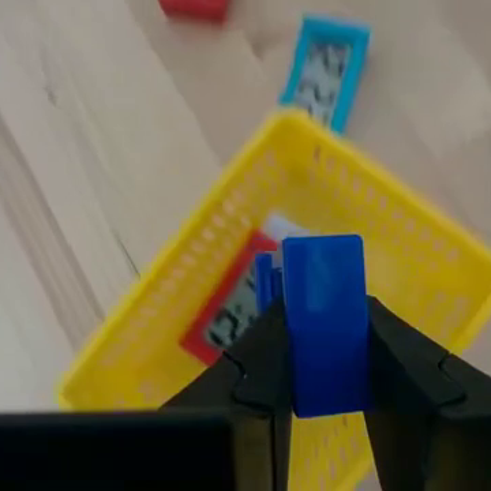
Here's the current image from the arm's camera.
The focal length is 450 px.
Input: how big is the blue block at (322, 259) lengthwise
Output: 3.5 cm
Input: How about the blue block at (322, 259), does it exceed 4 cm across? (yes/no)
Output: no
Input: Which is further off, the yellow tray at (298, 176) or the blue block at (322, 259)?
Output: the yellow tray
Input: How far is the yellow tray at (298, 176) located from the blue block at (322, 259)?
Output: 13.6 cm
